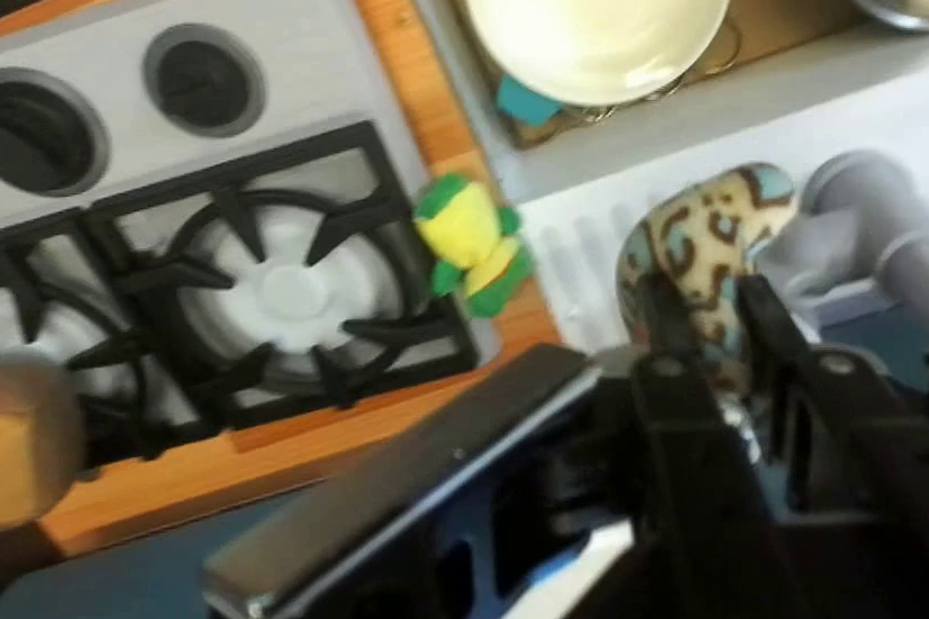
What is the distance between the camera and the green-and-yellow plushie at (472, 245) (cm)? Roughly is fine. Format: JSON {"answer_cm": 37}
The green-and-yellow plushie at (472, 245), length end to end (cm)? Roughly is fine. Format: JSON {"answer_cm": 7}
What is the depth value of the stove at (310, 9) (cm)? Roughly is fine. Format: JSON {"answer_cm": 33}
